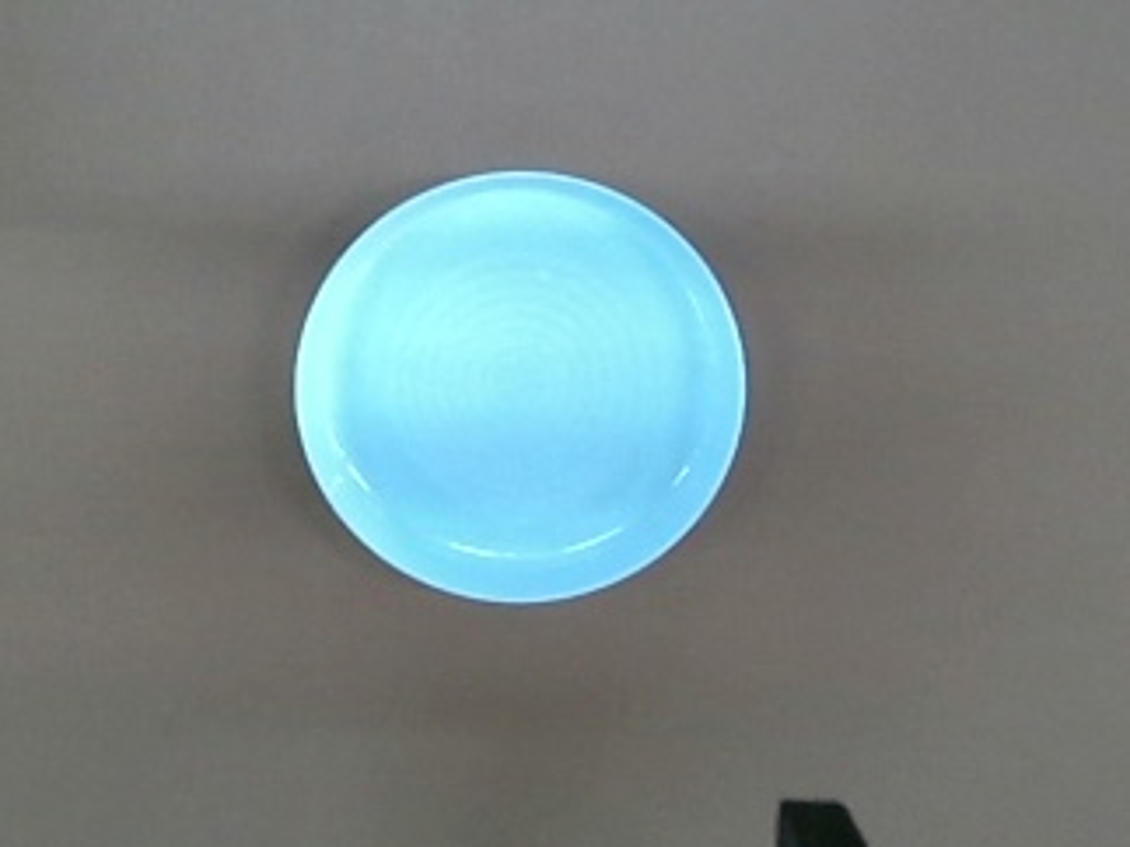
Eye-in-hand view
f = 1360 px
> Would a 50 cm slot accommodate the plate widthwise? Reply YES or NO.
YES
